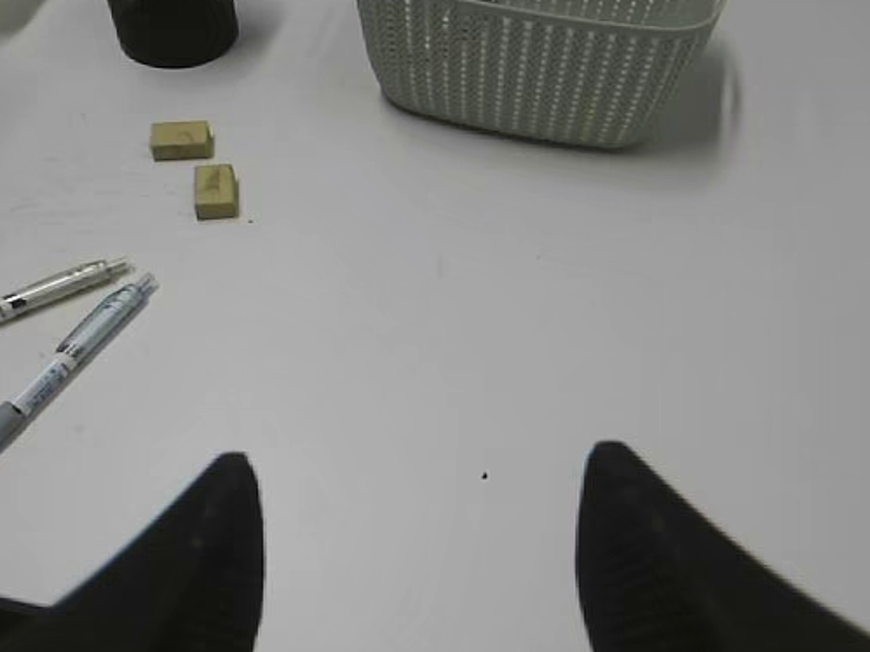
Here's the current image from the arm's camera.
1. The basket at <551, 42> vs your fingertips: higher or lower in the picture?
Higher.
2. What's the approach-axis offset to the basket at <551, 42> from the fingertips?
36.8 centimeters.
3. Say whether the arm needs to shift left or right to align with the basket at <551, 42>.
Right.
